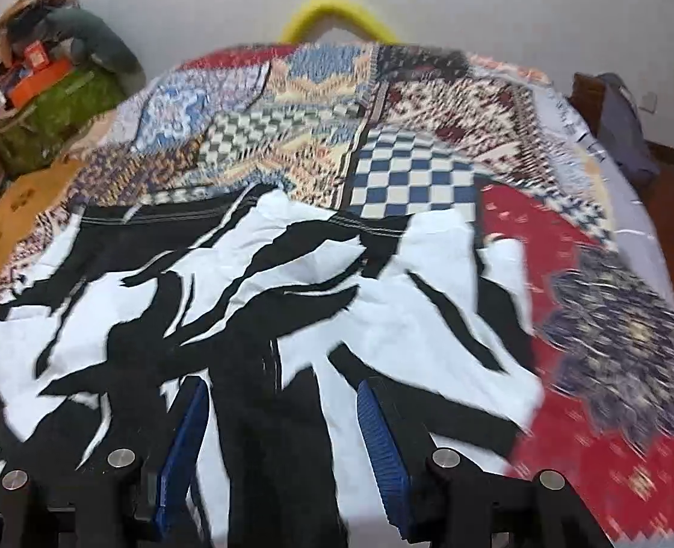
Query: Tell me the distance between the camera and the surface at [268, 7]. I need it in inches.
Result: 42.4 in
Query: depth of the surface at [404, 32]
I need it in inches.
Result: 43.0 in
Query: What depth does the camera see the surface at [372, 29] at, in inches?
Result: 43.1 in
